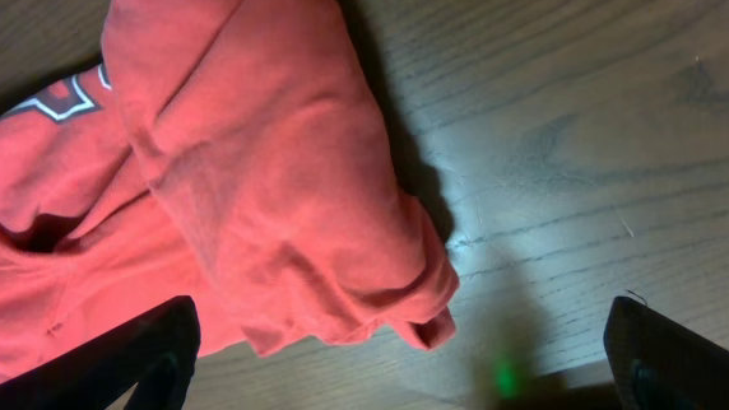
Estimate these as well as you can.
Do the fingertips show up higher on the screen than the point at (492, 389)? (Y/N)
Y
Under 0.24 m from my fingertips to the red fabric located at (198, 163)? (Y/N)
Y
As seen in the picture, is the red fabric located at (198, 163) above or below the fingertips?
above
